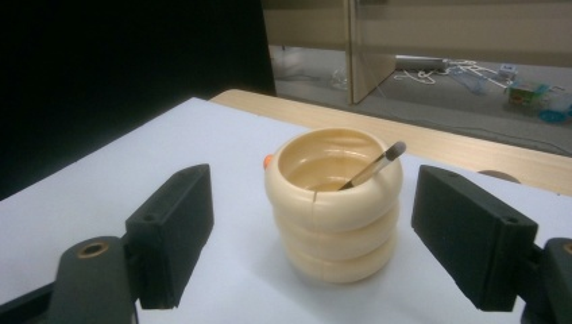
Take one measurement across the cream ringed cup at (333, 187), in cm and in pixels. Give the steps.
Real span ≈ 12.7 cm
Opposite edges: (333, 128), (333, 282)
Apparent span = 282 − 128 = 154 px
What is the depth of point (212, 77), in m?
1.447
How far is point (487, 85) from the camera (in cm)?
174.8
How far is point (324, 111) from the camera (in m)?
0.521
